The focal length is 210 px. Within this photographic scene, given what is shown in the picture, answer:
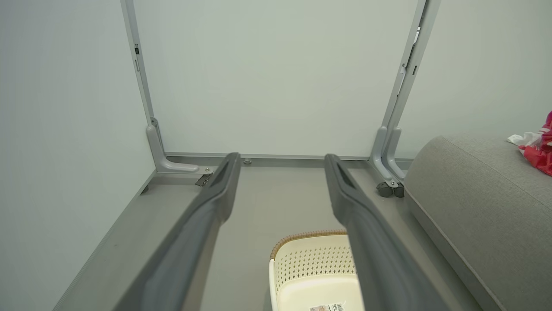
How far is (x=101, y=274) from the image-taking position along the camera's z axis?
20.75 inches

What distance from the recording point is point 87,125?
45.7 centimetres

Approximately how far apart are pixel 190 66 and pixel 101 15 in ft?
0.96

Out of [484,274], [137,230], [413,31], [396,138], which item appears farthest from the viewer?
[396,138]

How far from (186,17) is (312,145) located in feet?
2.19

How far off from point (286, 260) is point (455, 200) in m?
0.46

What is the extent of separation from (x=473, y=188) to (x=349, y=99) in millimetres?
495

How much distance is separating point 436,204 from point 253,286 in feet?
1.82

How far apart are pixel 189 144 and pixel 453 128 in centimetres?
117.2

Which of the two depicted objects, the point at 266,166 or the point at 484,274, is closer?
the point at 484,274

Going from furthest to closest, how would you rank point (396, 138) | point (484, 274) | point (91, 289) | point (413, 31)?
point (396, 138)
point (413, 31)
point (91, 289)
point (484, 274)

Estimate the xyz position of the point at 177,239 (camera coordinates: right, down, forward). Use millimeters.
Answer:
(-30, 28, 65)

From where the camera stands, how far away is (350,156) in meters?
0.98

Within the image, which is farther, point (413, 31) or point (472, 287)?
point (413, 31)

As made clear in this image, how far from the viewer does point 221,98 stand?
0.81 m

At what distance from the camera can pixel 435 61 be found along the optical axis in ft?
2.60

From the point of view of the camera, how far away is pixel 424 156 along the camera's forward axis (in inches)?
26.35

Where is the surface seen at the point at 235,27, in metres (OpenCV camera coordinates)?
(-0.134, -0.403, 0.696)

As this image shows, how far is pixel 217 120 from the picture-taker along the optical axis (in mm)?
849

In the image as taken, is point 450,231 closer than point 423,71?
Yes

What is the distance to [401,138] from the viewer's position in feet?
3.11

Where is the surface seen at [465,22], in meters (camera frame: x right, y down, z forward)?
(0.694, -0.461, 0.728)

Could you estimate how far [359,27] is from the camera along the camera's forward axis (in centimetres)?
72.5
